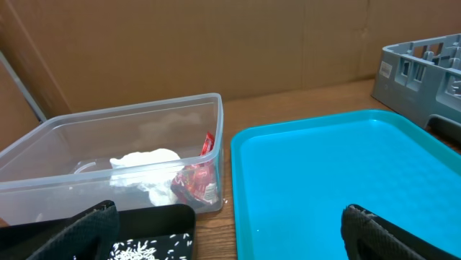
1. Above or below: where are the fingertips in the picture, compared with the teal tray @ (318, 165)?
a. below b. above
a. below
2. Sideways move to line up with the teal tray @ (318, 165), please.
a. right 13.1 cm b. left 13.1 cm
a. right 13.1 cm
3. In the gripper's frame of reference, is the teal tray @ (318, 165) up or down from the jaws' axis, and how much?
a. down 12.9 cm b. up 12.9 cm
a. down 12.9 cm
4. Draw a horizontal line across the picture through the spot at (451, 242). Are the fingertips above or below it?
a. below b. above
b. above
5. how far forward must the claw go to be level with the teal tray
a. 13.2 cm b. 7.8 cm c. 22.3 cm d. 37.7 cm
c. 22.3 cm
